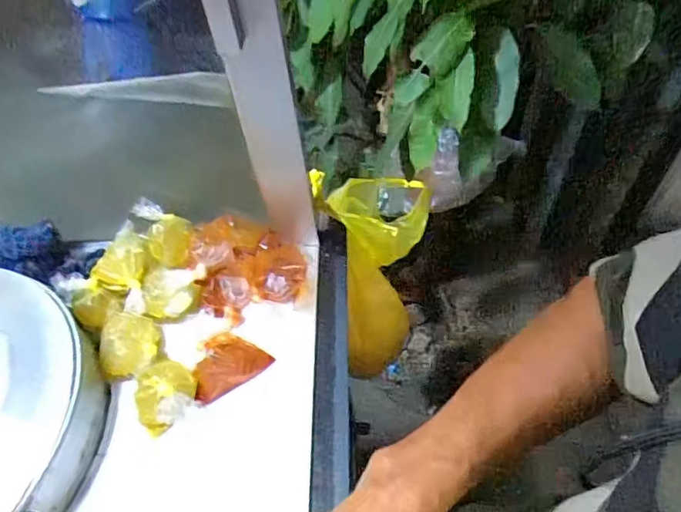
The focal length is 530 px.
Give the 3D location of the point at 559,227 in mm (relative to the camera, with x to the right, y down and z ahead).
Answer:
(562, -72, 1368)

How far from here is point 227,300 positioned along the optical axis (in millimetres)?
589

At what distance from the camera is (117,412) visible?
0.54 m

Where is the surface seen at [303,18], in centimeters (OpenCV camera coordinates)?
(-5.7, -36.3, 81.8)

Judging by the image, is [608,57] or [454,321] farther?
[454,321]

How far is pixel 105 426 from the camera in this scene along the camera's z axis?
1.762 feet

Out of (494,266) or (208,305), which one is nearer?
(208,305)

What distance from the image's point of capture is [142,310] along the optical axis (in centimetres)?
58.2

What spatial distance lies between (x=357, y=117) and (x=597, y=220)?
27.39 inches

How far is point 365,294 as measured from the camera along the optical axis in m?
0.84

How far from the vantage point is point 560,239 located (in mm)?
1401

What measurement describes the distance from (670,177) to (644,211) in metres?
0.10

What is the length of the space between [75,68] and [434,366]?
3.606 feet

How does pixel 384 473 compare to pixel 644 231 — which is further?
pixel 644 231

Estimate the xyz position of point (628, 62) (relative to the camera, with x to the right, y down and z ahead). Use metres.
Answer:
(0.437, -0.293, 0.811)

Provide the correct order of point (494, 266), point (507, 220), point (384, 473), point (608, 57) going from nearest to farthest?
point (384, 473), point (608, 57), point (507, 220), point (494, 266)

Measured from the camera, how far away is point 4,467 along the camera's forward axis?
459 mm

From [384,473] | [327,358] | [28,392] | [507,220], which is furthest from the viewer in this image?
[507,220]

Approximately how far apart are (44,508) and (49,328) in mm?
161

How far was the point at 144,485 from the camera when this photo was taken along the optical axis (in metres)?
0.49

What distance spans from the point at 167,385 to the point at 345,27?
54.7 cm

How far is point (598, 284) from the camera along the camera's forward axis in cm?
36.6

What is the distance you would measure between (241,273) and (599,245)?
1153 millimetres
